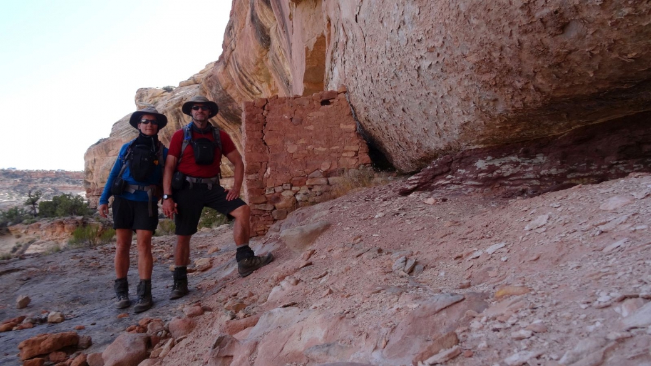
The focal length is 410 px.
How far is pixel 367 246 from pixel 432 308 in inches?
51.7

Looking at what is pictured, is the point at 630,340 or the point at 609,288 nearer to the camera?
the point at 630,340

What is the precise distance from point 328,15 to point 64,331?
15.7 feet

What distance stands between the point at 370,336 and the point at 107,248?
6.52 meters

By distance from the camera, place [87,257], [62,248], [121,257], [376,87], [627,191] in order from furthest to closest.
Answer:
[62,248], [87,257], [376,87], [121,257], [627,191]

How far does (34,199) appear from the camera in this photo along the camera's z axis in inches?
621

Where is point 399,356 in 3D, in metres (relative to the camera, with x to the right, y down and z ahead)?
(0.23, 0.54, 1.26)

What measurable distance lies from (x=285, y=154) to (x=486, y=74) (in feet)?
9.45

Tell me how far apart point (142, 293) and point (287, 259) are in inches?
43.3

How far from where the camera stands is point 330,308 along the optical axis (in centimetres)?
183

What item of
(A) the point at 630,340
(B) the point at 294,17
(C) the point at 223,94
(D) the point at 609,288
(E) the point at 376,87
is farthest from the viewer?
(C) the point at 223,94

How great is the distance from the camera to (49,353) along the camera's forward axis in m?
2.27

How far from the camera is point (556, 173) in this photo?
10.4 feet

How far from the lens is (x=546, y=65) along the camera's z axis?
8.14ft

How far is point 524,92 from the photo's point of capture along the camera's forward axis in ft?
9.06

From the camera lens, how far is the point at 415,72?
11.3 feet

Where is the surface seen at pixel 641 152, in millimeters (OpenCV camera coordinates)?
(2194, -208, 2820)

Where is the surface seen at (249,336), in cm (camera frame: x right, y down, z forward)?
(-35, 72, 190)

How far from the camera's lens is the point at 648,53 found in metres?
2.16

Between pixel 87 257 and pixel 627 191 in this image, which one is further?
pixel 87 257

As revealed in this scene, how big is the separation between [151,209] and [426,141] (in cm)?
266

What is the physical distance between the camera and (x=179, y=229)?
3248mm

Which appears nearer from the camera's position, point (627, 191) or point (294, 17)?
point (627, 191)
